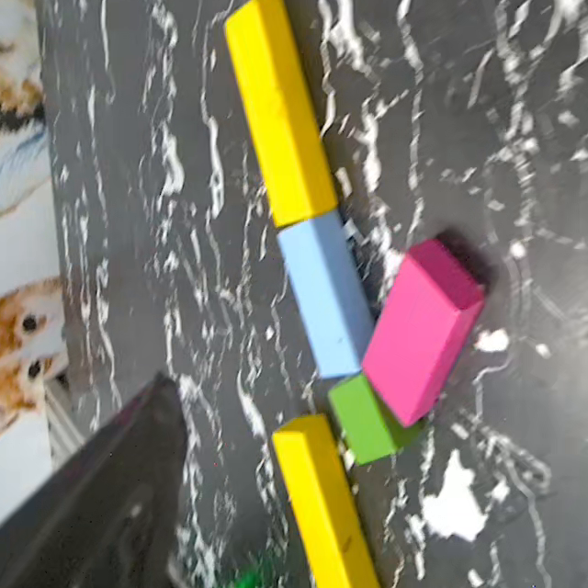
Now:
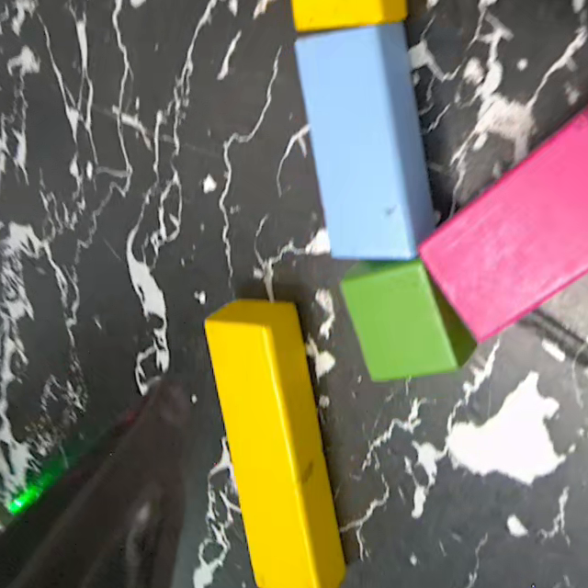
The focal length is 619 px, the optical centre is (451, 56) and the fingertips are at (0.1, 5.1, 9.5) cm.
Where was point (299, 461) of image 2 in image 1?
[338, 535]
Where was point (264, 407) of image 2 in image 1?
[309, 492]
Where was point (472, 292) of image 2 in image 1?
[388, 392]
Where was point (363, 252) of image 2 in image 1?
[335, 371]
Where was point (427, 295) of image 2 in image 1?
[370, 396]
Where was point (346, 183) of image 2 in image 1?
[317, 323]
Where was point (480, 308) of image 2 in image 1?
[398, 401]
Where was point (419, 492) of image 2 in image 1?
[418, 557]
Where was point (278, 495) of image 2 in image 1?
[330, 563]
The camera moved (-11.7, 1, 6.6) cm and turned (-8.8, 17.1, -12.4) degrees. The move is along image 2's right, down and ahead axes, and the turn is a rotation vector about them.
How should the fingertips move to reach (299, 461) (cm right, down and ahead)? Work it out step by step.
In image 1: (338, 535)
Lens distortion: small
With the camera's turn undone = (338, 535) rotated by (8.8, -17.1, 12.4) degrees = (56, 392)
Shift in x = 56 − 299 = -243 px
Pixels from centre = 56 − 451 = -395 px
Depth = (focal length × move right − pixels from centre × move ahead) / shift = (619 × (-11.7) − (-395) × 6.6) / (-243) = (-7242.3 − (-2607)) / (-243) = -4635.3 / (-243) = 19.1 cm
Right of the camera ≈ -4.7 cm
Down from the camera ≈ 11.7 cm
From the fingertips = (right, down, depth) − fingertips = (-4.7, 11.7, 19.1) − (0.1, 5.1, 9.5) = (-4.8, 6.6, 9.6) cm
Would closing now pinch that exact spot? no
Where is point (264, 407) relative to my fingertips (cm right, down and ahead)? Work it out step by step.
In image 1: (309, 492)
Lens distortion: small
With the camera's turn undone = (309, 492) rotated by (8.8, -17.1, 12.4) degrees = (29, 351)
Shift in x = 29 − 264 = -235 px
Pixels from centre = 29 − 451 = -422 px
Depth = (focal length × move right − pixels from centre × move ahead) / shift = (619 × (-11.7) − (-422) × 6.6) / (-235) = (-7242.3 − (-2785.2)) / (-235) = -4457.1 / (-235) = 19.0 cm
Right of the camera ≈ -5.7 cm
Down from the camera ≈ 10.1 cm
From the fingertips = (right, down, depth) − fingertips = (-5.7, 10.1, 19.0) − (0.1, 5.1, 9.5) = (-5.8, 5.0, 9.5) cm
Would closing now pinch that exact spot? no
